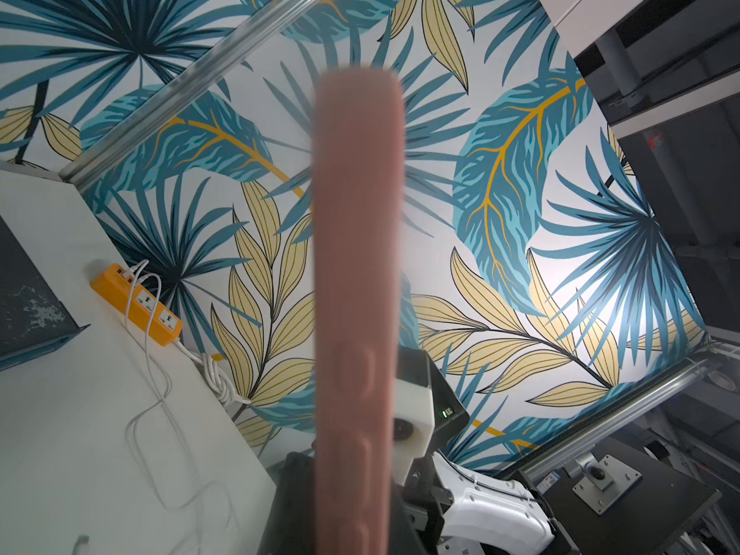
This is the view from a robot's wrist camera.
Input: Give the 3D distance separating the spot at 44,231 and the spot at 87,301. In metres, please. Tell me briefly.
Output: The distance separating the spot at 44,231 and the spot at 87,301 is roughly 0.13 metres.
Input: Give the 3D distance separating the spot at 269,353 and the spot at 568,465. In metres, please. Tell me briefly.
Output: The distance separating the spot at 269,353 and the spot at 568,465 is roughly 0.69 metres.
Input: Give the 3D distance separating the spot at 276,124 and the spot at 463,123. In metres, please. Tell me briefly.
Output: The distance separating the spot at 276,124 and the spot at 463,123 is roughly 0.37 metres.
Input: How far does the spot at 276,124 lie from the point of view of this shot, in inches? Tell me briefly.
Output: The distance from the camera to the spot at 276,124 is 24 inches.
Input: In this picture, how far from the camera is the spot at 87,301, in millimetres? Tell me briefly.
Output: The spot at 87,301 sits 454 millimetres from the camera.
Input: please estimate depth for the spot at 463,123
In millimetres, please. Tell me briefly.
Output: The distance from the camera to the spot at 463,123 is 627 millimetres.
